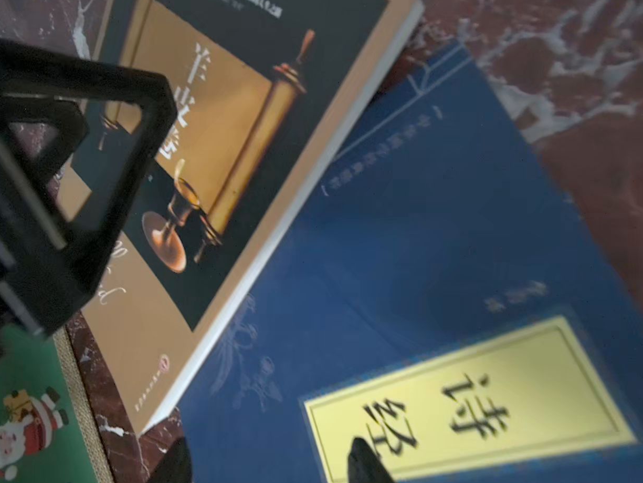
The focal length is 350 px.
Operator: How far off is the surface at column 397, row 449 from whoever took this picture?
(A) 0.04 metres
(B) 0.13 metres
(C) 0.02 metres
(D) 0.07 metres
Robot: (B)
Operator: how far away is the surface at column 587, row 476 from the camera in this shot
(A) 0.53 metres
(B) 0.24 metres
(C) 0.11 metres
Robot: (C)
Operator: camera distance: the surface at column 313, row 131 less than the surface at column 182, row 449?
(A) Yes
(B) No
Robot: (B)
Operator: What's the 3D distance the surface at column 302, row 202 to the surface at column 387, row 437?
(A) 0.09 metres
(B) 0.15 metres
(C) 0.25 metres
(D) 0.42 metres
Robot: (A)
